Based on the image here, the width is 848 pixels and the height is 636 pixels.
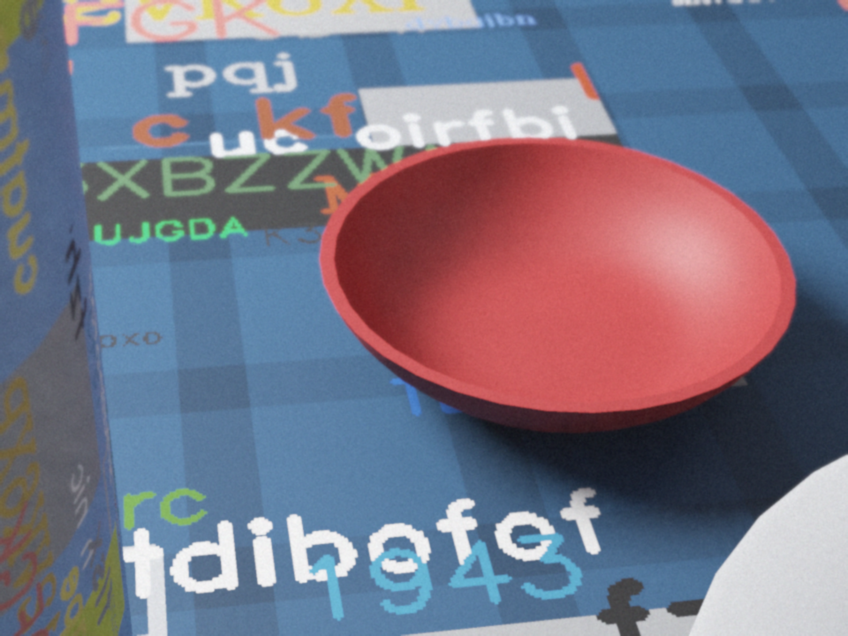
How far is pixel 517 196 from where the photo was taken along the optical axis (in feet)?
1.230

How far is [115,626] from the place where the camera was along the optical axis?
19.7 cm

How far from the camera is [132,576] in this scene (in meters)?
0.290

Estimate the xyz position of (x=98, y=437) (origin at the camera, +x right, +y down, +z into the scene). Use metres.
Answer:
(-0.038, 0.014, 0.181)

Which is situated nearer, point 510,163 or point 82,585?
point 82,585

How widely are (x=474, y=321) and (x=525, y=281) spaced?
0.066 feet

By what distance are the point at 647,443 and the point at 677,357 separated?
0.025 meters

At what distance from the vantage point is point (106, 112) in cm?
42.5

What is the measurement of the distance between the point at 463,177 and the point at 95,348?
7.97 inches

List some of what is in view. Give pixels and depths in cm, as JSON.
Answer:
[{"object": "bowl", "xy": [556, 282], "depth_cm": 36.3}]

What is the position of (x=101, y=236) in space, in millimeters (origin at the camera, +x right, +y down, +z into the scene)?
(-78, -20, 378)

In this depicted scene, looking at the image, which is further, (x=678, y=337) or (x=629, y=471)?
(x=678, y=337)

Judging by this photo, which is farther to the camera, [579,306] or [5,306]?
[579,306]

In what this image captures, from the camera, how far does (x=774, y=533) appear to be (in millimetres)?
282

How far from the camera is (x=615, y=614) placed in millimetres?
287

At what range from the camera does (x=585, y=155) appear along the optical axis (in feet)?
1.227

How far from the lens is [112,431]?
12.68 inches

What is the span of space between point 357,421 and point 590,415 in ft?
0.181
